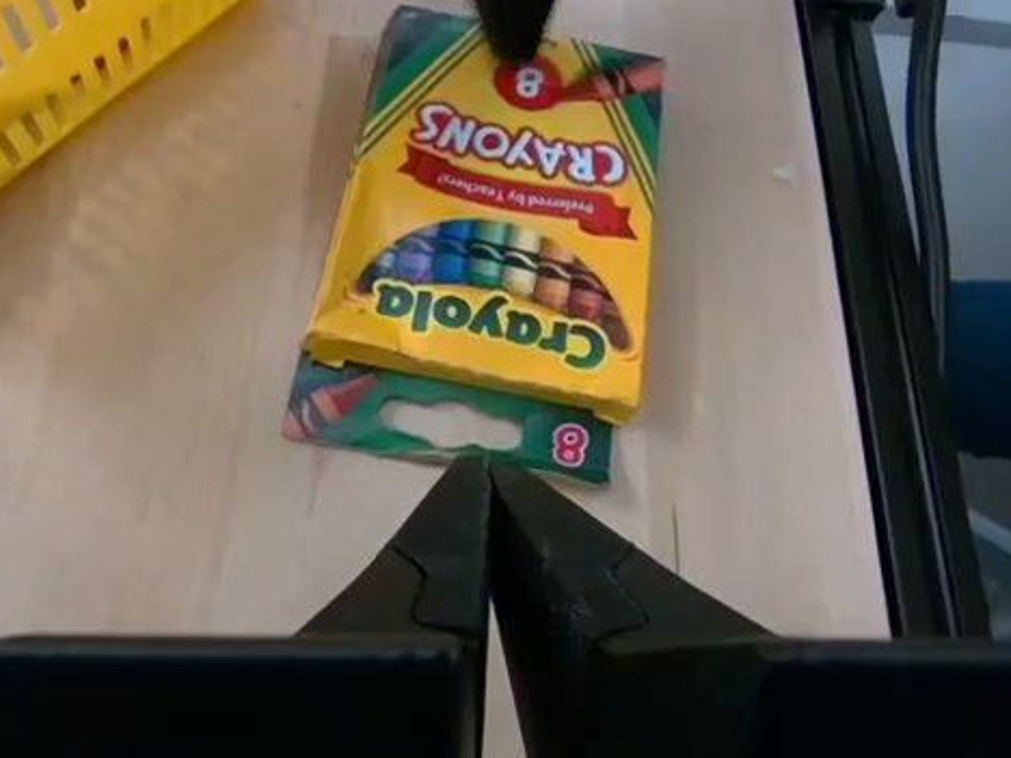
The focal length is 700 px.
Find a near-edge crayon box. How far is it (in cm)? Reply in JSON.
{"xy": [484, 286], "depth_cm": 15.4}
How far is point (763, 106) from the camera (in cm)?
19.5
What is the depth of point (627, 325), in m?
0.156
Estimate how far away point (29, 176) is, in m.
0.165
